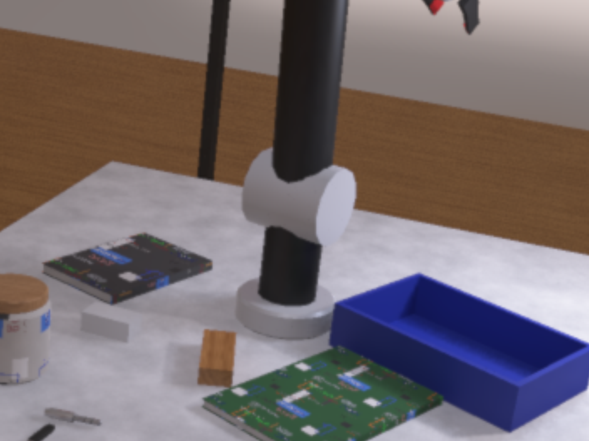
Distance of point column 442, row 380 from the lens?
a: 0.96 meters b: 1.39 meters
b
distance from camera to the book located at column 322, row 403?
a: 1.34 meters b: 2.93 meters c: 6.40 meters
a
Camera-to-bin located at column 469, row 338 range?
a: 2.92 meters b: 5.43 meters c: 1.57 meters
c
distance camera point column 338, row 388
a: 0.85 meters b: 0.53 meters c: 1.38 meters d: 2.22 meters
c
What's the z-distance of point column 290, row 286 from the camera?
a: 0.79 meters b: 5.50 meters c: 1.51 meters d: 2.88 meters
c
